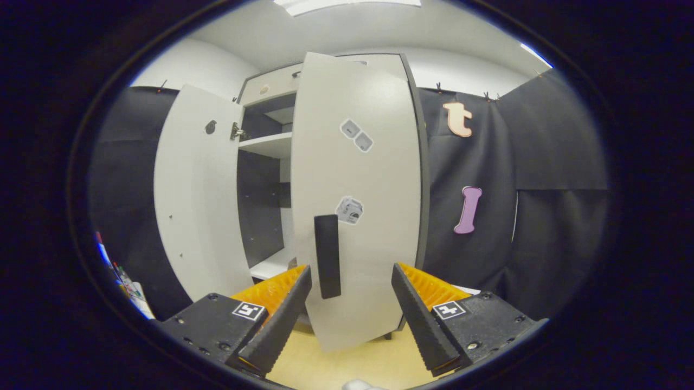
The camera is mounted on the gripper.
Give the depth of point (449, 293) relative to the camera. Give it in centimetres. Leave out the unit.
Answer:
8.2
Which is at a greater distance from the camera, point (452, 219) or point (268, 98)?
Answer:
point (452, 219)
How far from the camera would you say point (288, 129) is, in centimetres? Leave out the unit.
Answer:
66.1
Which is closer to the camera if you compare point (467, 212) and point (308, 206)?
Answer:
point (308, 206)
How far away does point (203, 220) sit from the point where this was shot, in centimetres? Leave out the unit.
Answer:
28.9
